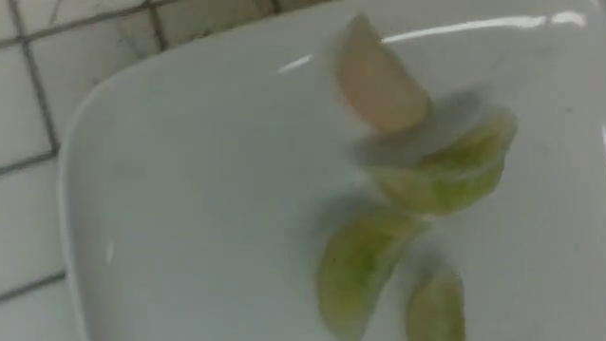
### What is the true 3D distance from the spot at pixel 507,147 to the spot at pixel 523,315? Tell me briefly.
Straight-line distance, the spot at pixel 507,147 to the spot at pixel 523,315: 6.8 centimeters.

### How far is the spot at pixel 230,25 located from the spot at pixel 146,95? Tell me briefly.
distance from the spot at pixel 230,25 to the spot at pixel 146,95 is roughly 5.3 centimeters

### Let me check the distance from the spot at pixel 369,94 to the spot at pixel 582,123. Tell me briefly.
The spot at pixel 369,94 and the spot at pixel 582,123 are 10.0 centimeters apart.

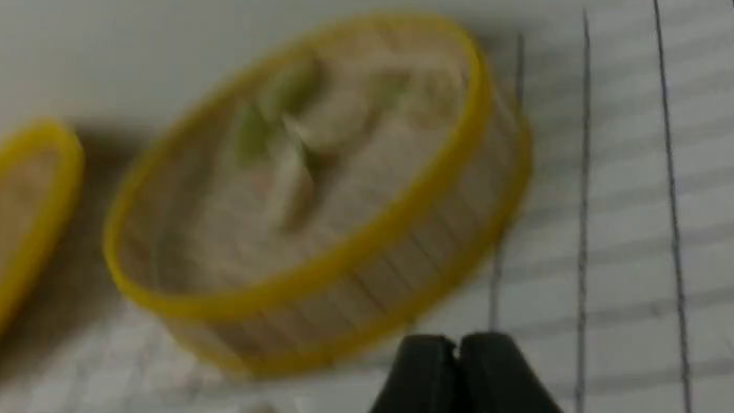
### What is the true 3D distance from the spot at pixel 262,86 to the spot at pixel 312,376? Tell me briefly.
Straight-line distance, the spot at pixel 262,86 to the spot at pixel 312,376: 24.6 centimeters.

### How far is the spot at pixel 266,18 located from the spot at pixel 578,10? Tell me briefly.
distance from the spot at pixel 266,18 to the spot at pixel 578,10 is roughly 22.7 centimeters

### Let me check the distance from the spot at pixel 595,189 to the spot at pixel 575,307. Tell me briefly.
The spot at pixel 595,189 and the spot at pixel 575,307 are 8.1 centimeters apart.

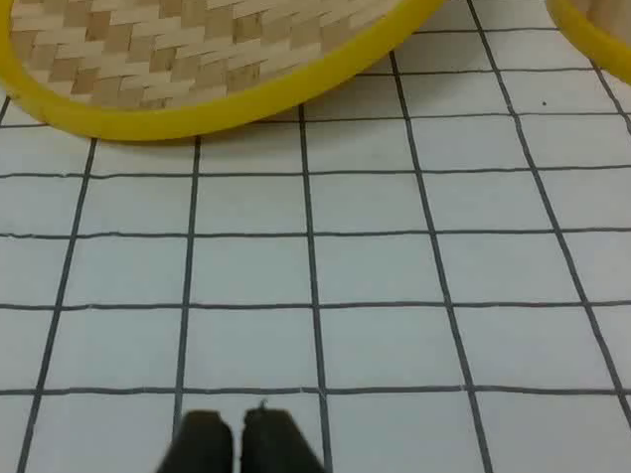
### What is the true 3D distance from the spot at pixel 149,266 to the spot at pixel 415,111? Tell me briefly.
Straight-line distance, the spot at pixel 149,266 to the spot at pixel 415,111: 15.4 centimeters.

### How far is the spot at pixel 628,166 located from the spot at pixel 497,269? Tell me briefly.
distance from the spot at pixel 628,166 to the spot at pixel 497,269 is roughly 9.0 centimeters

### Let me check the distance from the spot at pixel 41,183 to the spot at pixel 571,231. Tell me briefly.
The spot at pixel 41,183 and the spot at pixel 571,231 are 21.8 centimeters apart.

